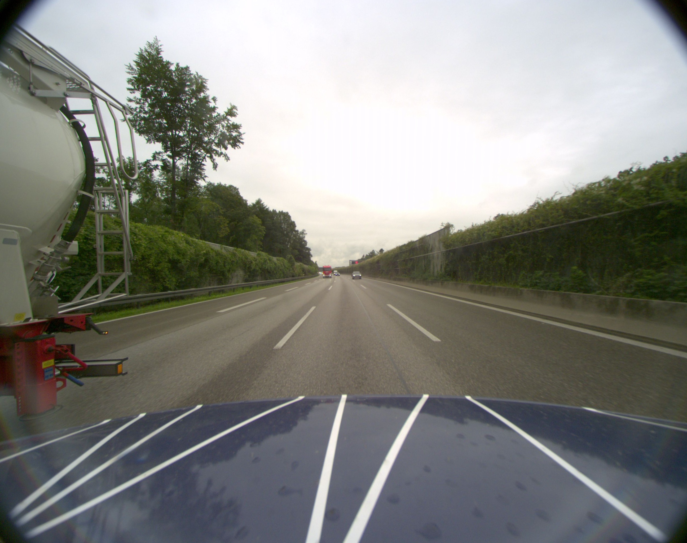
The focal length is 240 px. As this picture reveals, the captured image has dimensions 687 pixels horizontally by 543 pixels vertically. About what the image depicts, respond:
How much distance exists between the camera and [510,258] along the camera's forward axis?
1064 cm

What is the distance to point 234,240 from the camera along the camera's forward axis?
52.7m

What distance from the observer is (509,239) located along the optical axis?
33.2 feet

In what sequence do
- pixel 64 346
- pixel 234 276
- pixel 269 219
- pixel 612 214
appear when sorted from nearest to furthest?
pixel 64 346 → pixel 612 214 → pixel 234 276 → pixel 269 219

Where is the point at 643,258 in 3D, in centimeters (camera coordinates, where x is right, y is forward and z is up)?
(727, 588, 39)

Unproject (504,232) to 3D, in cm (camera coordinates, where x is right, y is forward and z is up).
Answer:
(702, 1063, 183)

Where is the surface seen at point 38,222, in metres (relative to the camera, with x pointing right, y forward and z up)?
(-2.64, 2.08, 0.45)

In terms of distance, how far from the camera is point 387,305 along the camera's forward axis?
11.4m

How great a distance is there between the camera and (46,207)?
2.13 meters

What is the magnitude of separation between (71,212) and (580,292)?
10.3m

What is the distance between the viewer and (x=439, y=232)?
18.5 meters

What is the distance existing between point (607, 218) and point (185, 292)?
18.1 metres

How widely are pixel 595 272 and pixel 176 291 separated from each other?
20291 millimetres

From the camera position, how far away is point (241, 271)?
89.2ft

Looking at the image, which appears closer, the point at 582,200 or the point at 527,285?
the point at 582,200

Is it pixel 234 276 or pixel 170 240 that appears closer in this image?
pixel 170 240

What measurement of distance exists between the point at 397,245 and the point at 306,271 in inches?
1890

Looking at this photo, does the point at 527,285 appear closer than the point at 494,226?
Yes

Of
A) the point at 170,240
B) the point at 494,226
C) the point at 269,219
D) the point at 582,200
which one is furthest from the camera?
the point at 269,219

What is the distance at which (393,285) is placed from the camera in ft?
81.3

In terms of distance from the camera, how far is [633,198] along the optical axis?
5.56m

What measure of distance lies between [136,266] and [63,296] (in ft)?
2.38

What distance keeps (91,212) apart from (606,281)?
35.5 ft
